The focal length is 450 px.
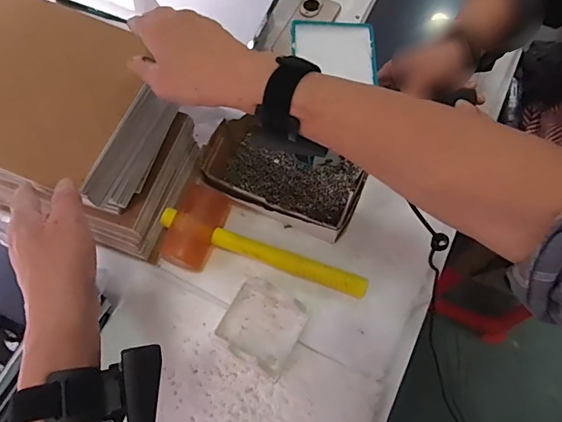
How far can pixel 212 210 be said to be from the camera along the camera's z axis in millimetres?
672

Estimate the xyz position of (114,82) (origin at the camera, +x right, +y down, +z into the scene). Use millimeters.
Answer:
(-186, -144, 507)

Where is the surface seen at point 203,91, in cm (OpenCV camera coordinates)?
(-6.1, -9.4, 35.7)

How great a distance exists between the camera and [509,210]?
0.279 m

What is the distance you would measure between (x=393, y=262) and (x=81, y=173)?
1.520 ft

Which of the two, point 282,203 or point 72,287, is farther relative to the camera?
point 282,203

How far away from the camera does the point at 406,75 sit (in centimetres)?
55.6

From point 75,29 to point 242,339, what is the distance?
1.491 ft

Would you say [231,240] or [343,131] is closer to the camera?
[343,131]

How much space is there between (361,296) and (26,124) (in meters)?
0.478

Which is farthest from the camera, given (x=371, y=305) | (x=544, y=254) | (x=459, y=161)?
(x=371, y=305)

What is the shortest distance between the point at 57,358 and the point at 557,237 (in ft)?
1.024

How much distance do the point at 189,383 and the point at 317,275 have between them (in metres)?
0.233

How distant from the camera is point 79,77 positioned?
1.669 ft

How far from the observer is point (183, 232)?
644mm

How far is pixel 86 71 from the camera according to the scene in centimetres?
51.2

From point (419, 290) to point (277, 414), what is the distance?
278 millimetres

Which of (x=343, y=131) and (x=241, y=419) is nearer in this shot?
(x=343, y=131)

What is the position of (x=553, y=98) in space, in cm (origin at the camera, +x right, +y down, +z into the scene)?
(51.8, -21.4, 85.8)

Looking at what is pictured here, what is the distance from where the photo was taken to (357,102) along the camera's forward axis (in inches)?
12.41

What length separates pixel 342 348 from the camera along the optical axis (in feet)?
2.140

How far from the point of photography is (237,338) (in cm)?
64.9

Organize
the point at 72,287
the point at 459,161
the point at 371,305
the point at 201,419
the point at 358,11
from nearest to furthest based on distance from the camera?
1. the point at 459,161
2. the point at 72,287
3. the point at 201,419
4. the point at 371,305
5. the point at 358,11
